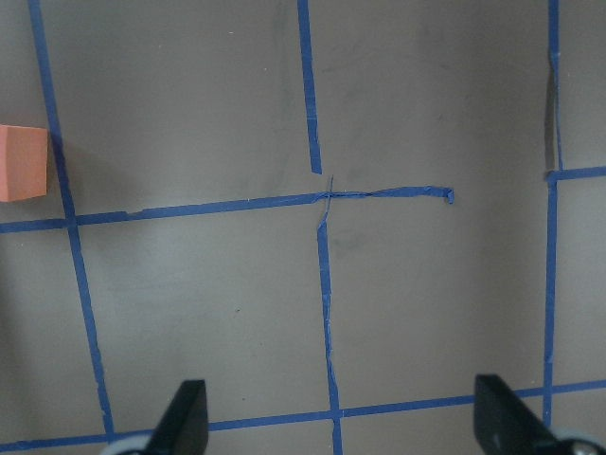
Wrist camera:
Operator: Estimate the sideways and vertical offset of the orange block from the gripper's line of sight. In mm, please.
Robot: 256 mm to the left, then 106 mm up
Operator: How far does the hand need to go straight ahead to be even with the orange block, in mm?
Robot: ~227 mm
